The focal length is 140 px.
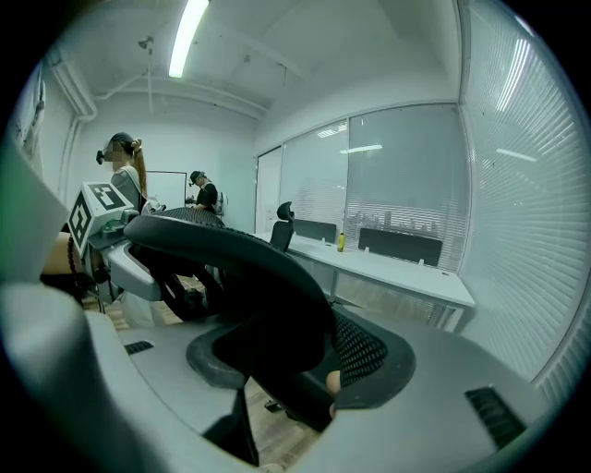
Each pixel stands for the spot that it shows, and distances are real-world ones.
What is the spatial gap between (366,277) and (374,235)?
63.8 centimetres

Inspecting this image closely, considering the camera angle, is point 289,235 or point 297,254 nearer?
point 289,235

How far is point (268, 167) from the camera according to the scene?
8.759ft

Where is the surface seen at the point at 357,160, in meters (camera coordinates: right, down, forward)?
(0.682, -0.867, 1.411)

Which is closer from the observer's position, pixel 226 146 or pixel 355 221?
pixel 355 221

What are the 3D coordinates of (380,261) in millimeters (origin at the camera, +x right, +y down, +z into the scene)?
(743, 232, 1137)

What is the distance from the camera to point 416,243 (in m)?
1.063

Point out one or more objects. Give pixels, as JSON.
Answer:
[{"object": "mesh backrest", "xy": [245, 262]}]

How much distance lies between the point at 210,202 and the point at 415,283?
2.501 meters

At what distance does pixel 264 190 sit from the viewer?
2.791 m

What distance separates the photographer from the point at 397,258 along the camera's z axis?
1.198 meters

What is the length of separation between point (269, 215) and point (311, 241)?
1.286m

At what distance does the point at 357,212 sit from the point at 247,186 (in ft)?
8.312

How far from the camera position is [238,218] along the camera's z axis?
2.990m

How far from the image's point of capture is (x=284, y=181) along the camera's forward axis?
2.304m

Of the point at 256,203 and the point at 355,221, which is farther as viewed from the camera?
the point at 256,203

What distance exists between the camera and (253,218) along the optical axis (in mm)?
3213

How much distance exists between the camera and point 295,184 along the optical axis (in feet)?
7.014
